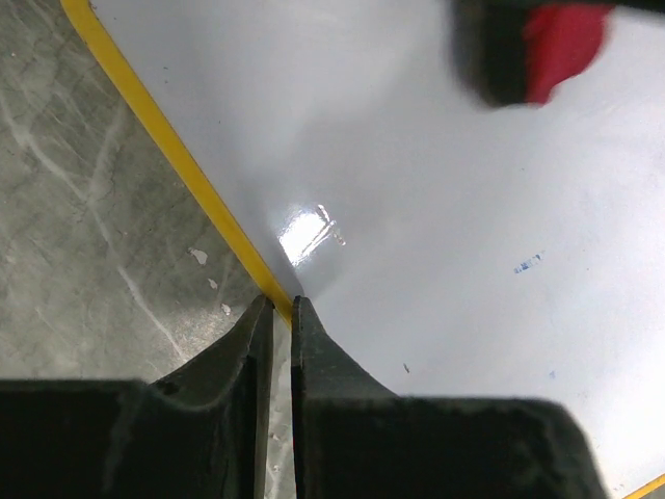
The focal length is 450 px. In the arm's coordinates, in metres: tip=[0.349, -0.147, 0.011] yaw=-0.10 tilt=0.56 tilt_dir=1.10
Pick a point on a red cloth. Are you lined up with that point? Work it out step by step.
Red cloth: at (564, 28)
Spot straight below the gripper: (281, 299)
Offset right in the picture ~ 0.072 m
Offset up in the picture ~ 0.084 m
Picture right, in the arm's axes = (cos(yaw), sin(yaw)) = (cos(-0.10), sin(-0.10)) = (0.995, -0.100)
Picture up, in the arm's axes = (-sin(yaw), cos(yaw)) = (0.100, 0.995)
Move = offset right * picture right + offset up * picture up = 0.072 * (0.995, -0.100) + 0.084 * (0.100, 0.995) = (0.080, 0.076) m
Goal = tip + move = (0.349, -0.147) + (0.080, 0.076) = (0.429, -0.071) m
Distance to move = sqrt(0.080**2 + 0.076**2) = 0.110 m
Lined up (within 0.02 m)? 0.110 >= 0.02, so no
